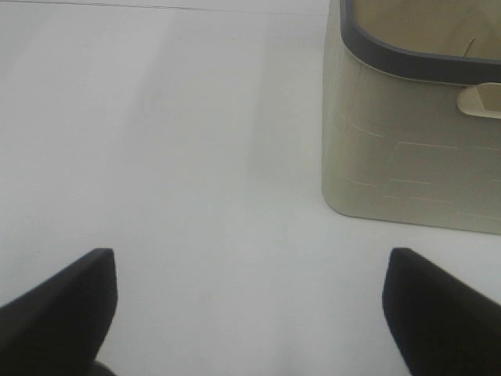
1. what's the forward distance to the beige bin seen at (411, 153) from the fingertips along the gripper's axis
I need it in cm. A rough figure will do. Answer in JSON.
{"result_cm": 20}
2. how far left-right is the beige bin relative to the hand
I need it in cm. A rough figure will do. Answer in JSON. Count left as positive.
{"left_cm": -13}
